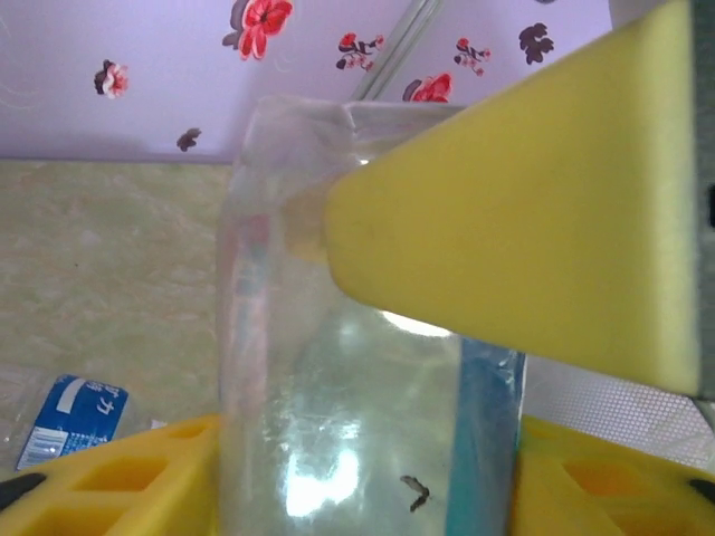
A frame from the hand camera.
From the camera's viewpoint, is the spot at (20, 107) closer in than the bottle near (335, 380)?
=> No.
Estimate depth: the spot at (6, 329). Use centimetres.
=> 35 centimetres.
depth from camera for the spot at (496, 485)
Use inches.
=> 3 inches.
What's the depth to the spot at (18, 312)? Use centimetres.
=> 36 centimetres.
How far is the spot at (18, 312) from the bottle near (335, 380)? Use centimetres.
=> 40 centimetres.
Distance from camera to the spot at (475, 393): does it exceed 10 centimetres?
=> No.
